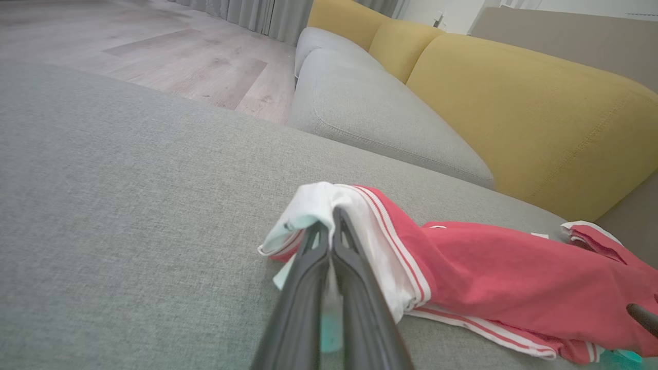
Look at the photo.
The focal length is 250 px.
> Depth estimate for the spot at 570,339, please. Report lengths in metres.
0.189 metres
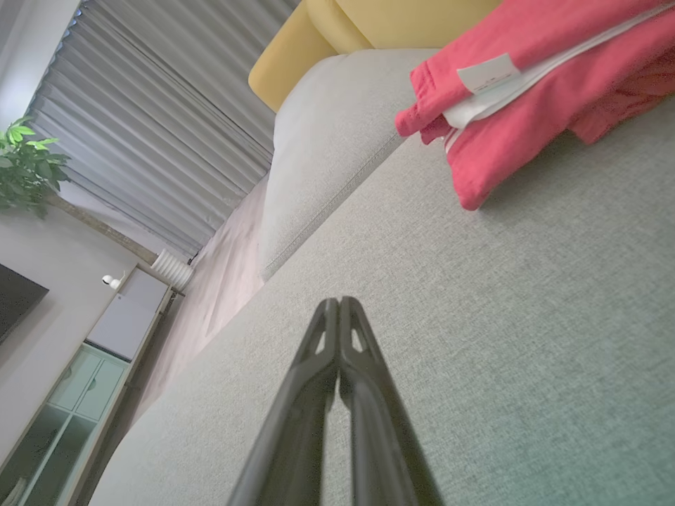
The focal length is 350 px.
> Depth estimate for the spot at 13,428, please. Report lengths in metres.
1.743 metres
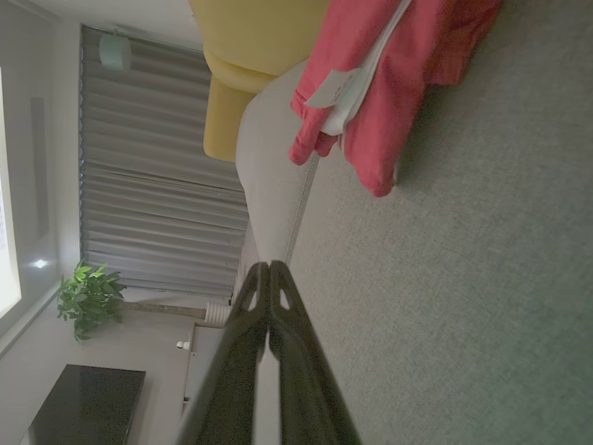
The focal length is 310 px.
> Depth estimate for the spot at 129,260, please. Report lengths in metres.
3.762 metres
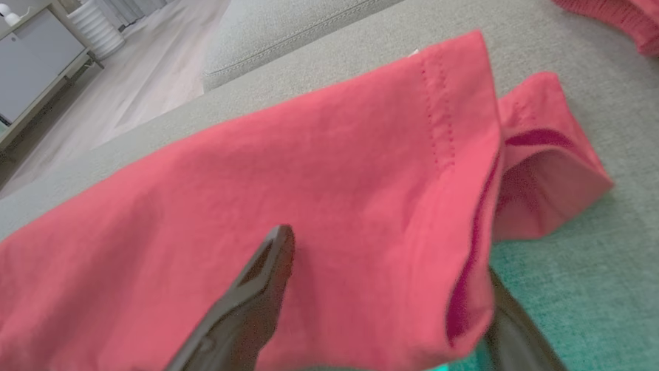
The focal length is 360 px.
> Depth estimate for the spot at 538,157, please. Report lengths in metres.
0.104 metres
